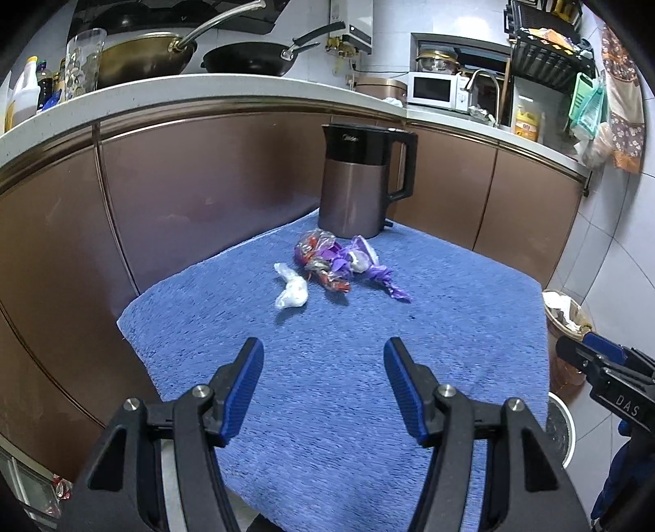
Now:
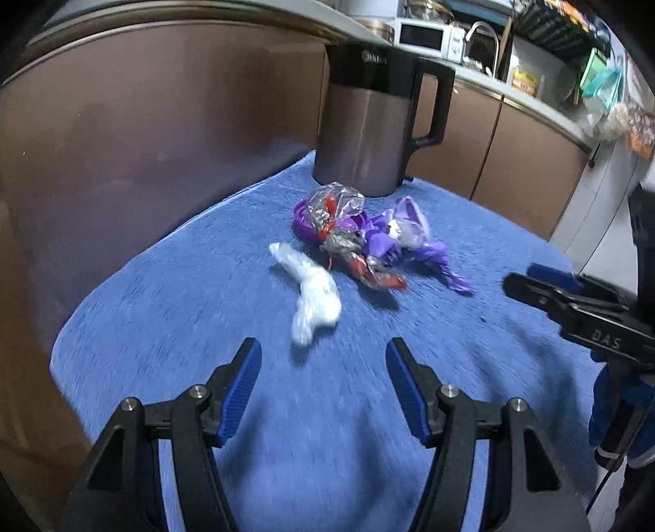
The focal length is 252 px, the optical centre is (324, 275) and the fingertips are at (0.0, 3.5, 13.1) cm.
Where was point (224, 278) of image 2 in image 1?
[245, 282]
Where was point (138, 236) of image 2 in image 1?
[191, 254]
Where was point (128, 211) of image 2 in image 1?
[188, 237]
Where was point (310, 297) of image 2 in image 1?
[287, 290]
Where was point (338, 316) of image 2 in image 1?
[304, 302]
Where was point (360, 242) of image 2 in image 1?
[329, 264]
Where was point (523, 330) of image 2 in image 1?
[451, 328]
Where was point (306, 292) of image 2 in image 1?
[287, 288]
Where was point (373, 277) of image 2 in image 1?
[331, 284]
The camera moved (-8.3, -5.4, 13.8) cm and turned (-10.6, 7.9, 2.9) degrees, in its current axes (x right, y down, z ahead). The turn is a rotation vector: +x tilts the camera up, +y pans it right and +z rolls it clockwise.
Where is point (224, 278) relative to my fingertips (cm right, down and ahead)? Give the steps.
In image 1: (245, 282)
Lens distortion: small
With the camera's turn undone = (245, 282) rotated by (10.6, -7.9, -2.9) degrees = (203, 239)
Shift in y = 239 - 278 = -39 px
Pixels from centre = 239 - 275 = -36 px
Depth = (focal length · move down - pixels from centre · move ahead) / shift = (252 · (-5.4) - (-36) · 13.8) / (-39) = (-1360.8 - (-496.8)) / (-39) = -864 / (-39) = 22.2 cm
Right of the camera ≈ -9.2 cm
Down from the camera ≈ 0.3 cm
Offset = (right, down, depth) - fingertips = (-9.2, 0.3, 22.2) - (0.0, 3.5, 13.1) = (-9.2, -3.2, 9.1) cm
Would the fingertips close on that exact spot? no
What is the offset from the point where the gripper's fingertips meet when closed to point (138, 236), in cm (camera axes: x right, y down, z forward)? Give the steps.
In image 1: (191, 254)
Lens distortion: too large to triangulate
Depth by eye ≈ 23.5 cm
Right of the camera ≈ -21.9 cm
Down from the camera ≈ -4.6 cm
Offset = (right, down, depth) - fingertips = (-21.9, -4.6, 23.5) - (0.0, 3.5, 13.1) = (-21.9, -8.1, 10.4) cm
Would the fingertips close on that exact spot? no
